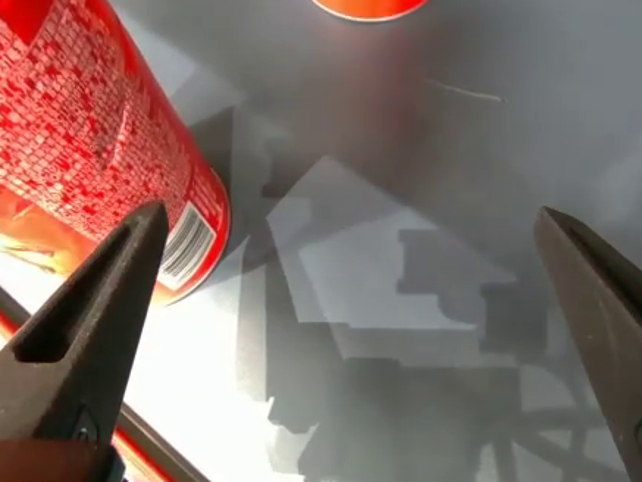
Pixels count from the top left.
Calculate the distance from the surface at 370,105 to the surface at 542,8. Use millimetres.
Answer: Looks like 101 mm.
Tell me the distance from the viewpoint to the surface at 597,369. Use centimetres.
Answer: The camera is 9.4 cm from the surface at 597,369.
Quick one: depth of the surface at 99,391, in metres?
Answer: It's about 0.082 m away.
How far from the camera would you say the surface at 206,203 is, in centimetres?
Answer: It's about 16.4 cm away.
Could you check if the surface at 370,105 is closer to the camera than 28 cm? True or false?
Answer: true
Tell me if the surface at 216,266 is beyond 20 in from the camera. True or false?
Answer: false
